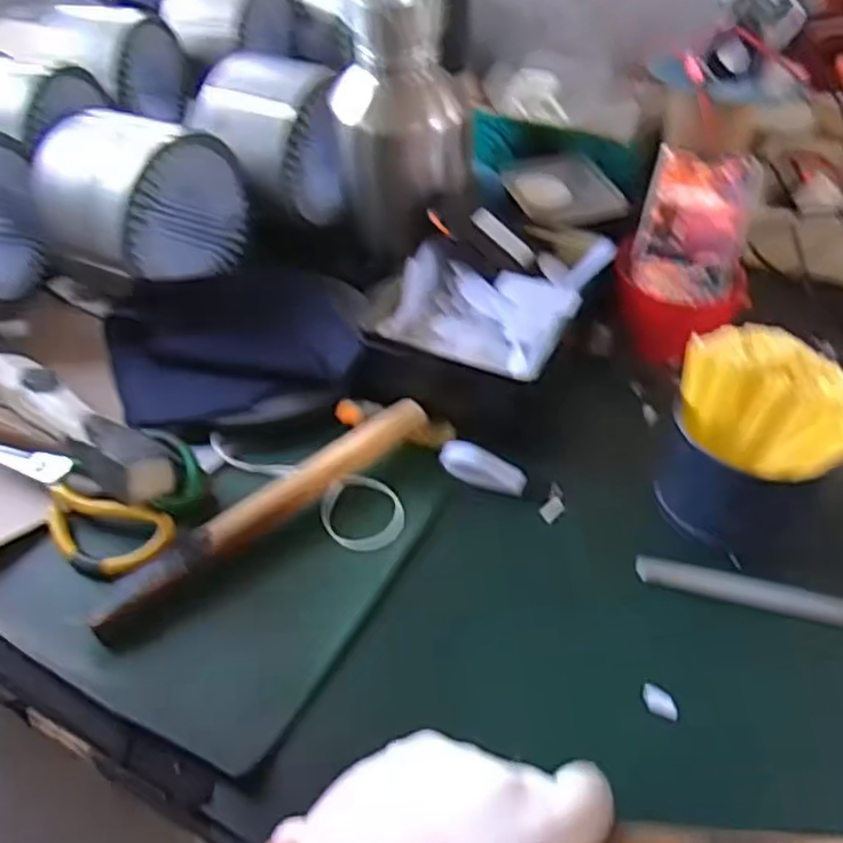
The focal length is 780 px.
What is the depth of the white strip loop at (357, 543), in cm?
53.0
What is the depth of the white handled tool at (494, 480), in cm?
54.7
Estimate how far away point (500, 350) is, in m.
0.605
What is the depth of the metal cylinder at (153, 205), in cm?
69.3
